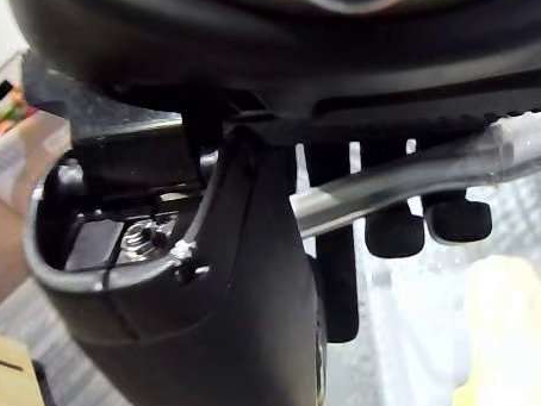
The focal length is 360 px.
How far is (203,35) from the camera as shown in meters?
0.046

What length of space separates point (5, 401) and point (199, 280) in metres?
0.700

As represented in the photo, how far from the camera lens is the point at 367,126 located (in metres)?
0.070

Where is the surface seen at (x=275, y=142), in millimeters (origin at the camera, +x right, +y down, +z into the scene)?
(1, -12, 71)

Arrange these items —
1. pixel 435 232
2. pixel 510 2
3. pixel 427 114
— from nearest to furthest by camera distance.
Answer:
1. pixel 510 2
2. pixel 427 114
3. pixel 435 232

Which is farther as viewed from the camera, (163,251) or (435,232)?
(435,232)

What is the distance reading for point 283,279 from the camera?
2.72 inches

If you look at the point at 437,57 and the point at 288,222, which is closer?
the point at 437,57

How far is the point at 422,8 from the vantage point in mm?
43

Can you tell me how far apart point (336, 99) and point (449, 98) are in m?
0.020

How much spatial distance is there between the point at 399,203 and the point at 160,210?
7.2 centimetres

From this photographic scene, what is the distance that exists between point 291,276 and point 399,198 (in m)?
0.048

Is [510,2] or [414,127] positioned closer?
[510,2]

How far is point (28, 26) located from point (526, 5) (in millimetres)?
65

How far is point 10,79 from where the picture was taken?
1.203 m

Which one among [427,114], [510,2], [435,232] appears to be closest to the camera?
[510,2]

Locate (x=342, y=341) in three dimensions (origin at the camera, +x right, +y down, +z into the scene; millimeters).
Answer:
(25, 46, 122)

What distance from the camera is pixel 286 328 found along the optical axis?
2.76 inches

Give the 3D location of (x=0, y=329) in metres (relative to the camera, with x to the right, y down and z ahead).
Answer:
(-0.475, 0.223, 0.725)

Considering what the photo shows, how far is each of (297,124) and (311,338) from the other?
48 millimetres

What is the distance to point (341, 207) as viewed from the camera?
0.103 meters

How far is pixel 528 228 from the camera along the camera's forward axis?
0.270 metres

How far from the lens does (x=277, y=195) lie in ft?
0.233
